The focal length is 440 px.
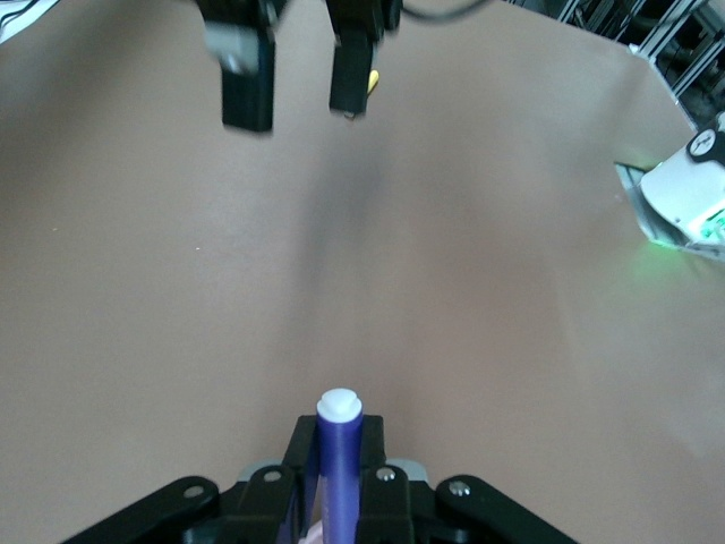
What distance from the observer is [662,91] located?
1081mm

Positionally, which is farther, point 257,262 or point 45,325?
point 257,262

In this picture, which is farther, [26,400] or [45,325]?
[45,325]

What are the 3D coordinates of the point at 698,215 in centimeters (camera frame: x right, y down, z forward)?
(53.1, -9.7, 69.5)

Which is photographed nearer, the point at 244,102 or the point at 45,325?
the point at 244,102

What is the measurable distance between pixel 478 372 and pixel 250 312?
244 mm

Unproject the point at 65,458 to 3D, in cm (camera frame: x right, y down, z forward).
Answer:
(-22.5, 13.5, 32.5)

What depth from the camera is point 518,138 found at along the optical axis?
0.763m

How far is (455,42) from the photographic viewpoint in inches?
36.21

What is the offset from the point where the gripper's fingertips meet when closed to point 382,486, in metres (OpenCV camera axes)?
(0.015, -0.008, -0.052)

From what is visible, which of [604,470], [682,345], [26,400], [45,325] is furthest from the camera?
[682,345]

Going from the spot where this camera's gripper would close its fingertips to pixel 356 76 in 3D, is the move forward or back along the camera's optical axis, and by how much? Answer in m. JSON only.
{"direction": "forward", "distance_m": 0.139}

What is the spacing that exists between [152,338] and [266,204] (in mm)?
203

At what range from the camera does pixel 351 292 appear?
480mm

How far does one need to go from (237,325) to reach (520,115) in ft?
2.182

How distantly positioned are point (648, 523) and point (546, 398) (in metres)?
0.141

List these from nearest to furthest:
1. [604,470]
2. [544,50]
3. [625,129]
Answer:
1. [604,470]
2. [625,129]
3. [544,50]

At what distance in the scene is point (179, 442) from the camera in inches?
13.83

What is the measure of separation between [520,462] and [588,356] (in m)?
0.175

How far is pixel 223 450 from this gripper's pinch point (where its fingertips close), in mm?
233

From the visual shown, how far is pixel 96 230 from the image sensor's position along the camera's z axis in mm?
440

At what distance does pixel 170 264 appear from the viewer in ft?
1.445

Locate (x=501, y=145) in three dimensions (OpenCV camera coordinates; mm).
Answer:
(227, -221, 736)

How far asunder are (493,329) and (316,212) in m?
0.250

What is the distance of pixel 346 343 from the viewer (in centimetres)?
44.2

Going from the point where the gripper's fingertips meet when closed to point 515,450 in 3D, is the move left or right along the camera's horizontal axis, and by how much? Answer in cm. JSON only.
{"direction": "right", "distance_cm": 15.6}

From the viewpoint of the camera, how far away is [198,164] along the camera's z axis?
1.732ft
